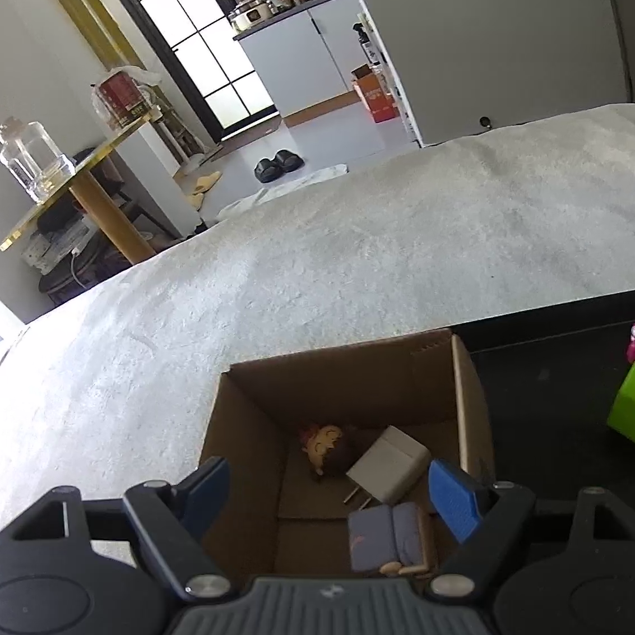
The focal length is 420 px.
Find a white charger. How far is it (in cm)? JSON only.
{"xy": [390, 464], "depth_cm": 26.6}
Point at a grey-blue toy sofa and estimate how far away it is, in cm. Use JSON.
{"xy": [387, 537], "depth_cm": 22.2}
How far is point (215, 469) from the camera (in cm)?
12.7
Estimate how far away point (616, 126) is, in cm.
42.0
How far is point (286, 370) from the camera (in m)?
0.264
